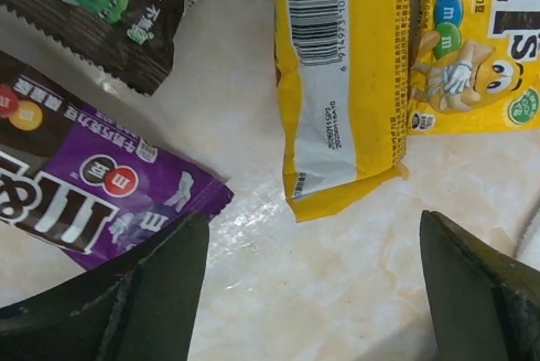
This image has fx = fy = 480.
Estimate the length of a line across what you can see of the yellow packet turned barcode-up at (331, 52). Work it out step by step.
True size ≈ 4.8 cm
Endpoints: (276, 57), (408, 47)
Size in the image = sqrt((408 - 276)^2 + (57 - 47)^2) = 132 px
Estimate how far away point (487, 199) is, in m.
0.23
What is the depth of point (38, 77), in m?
0.15
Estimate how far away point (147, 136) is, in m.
0.18
